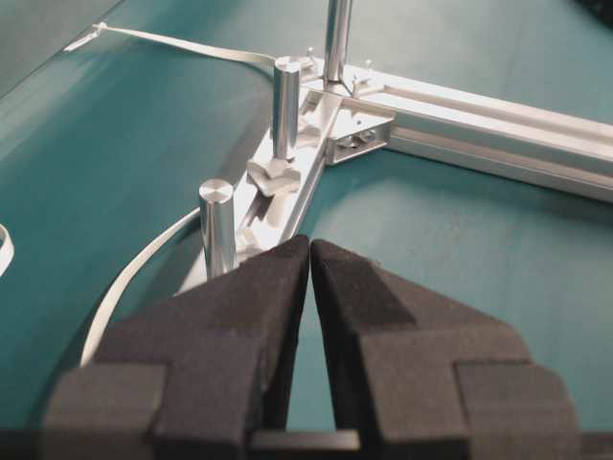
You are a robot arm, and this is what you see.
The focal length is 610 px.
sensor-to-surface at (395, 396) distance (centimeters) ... 8.7
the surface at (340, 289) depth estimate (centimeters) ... 11.4
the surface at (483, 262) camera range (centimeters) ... 29.9
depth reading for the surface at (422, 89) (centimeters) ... 34.0
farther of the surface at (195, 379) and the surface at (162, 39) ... surface at (162, 39)
